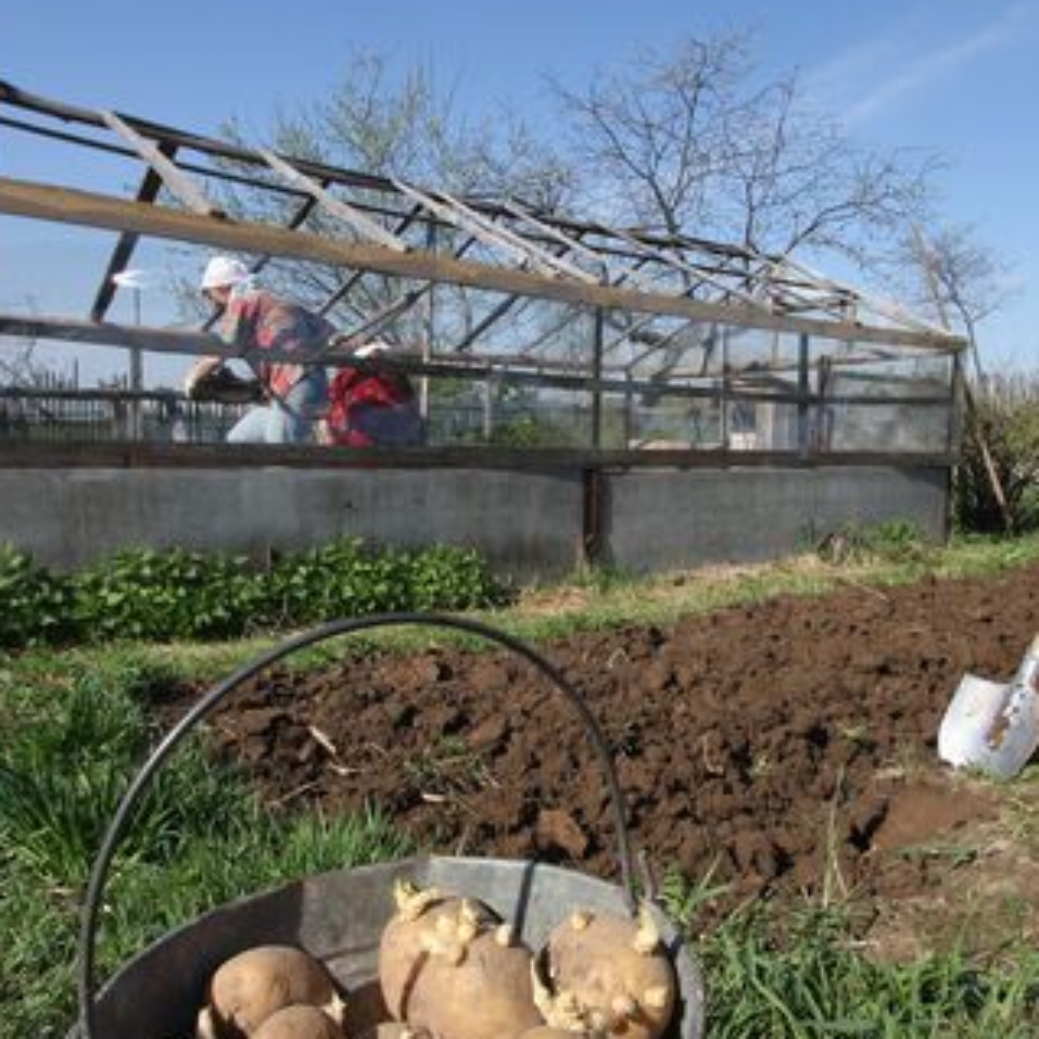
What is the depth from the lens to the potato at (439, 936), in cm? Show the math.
Edge pixels: (385, 1009), (490, 907)
Real size across the view: about 18.6 cm
Apparent size = sqrt((490 - 385)^2 + (1009 - 907)^2) = 146 px
Focal length: about 1090 px
Depth = focal length * real size / apparent size = 1090 * 18.6 / 146 = 138.9 cm
